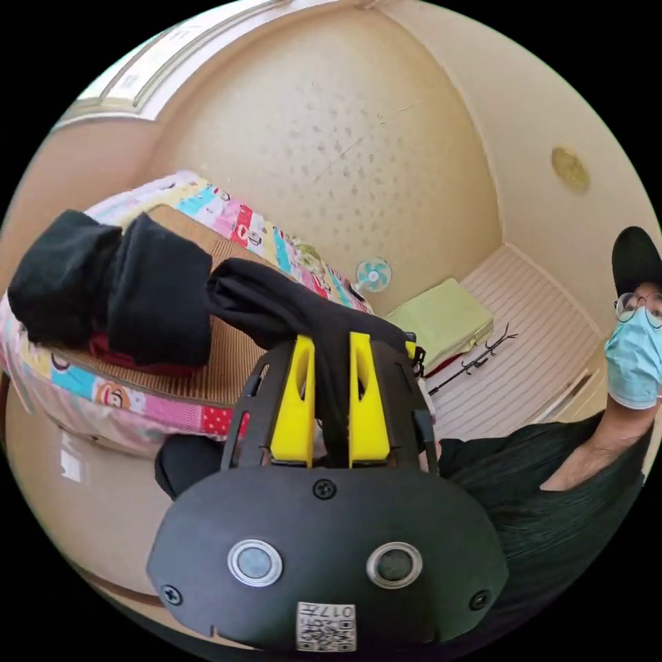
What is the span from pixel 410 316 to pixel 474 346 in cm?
104.7

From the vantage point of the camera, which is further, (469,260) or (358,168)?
(469,260)

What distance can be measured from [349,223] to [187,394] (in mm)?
2014

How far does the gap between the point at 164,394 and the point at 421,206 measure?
102.37 inches

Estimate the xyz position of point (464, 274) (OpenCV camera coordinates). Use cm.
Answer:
(218.8, -106.7, 272.6)

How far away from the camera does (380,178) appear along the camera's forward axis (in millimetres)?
1506

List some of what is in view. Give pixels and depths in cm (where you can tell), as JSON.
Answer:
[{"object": "small fan", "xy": [373, 274], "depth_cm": 200.9}, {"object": "bright patterned sheet", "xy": [138, 407]}, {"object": "woven mat", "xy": [227, 358]}, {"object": "green cushion", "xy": [441, 321], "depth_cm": 244.2}]

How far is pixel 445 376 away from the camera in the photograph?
2513mm

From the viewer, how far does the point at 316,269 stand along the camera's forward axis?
167.6cm

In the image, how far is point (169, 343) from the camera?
0.890ft

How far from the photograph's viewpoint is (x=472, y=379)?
2.255 meters

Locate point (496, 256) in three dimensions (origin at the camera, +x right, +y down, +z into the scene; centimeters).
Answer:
(277.3, -137.7, 243.8)

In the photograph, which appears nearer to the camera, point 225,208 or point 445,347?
point 225,208

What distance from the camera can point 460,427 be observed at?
2.150 m

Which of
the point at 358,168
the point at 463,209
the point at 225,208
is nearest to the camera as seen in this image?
the point at 225,208

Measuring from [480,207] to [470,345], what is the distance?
1.971 meters

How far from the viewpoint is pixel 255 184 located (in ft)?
4.207

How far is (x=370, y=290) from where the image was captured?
2097 millimetres
